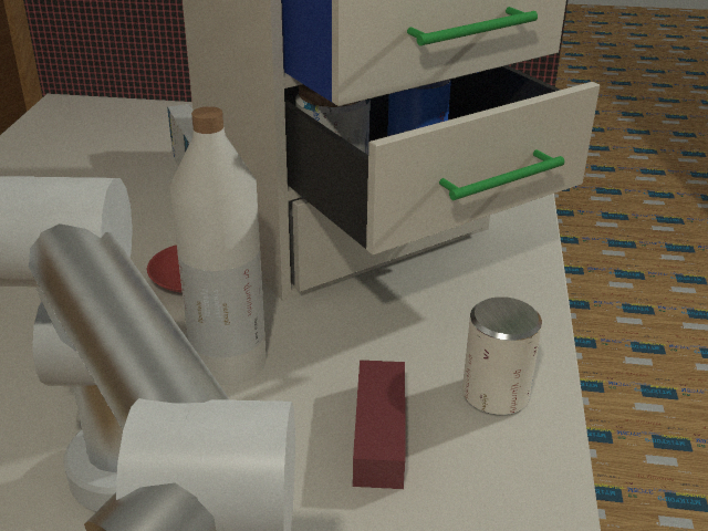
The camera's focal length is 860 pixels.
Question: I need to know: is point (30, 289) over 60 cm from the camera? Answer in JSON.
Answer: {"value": true}

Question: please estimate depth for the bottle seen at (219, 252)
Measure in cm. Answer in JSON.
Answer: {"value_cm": 87.0}

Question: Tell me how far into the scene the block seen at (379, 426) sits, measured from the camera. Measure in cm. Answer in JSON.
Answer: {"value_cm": 86.0}

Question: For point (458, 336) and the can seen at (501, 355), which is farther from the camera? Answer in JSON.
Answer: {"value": "point (458, 336)"}

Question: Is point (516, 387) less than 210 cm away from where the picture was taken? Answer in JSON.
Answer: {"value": true}

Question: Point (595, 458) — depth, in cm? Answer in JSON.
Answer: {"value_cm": 211.8}

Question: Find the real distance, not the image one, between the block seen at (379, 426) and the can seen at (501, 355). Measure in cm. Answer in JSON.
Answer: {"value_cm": 14.5}

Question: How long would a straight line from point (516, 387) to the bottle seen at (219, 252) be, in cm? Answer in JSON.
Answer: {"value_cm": 34.1}

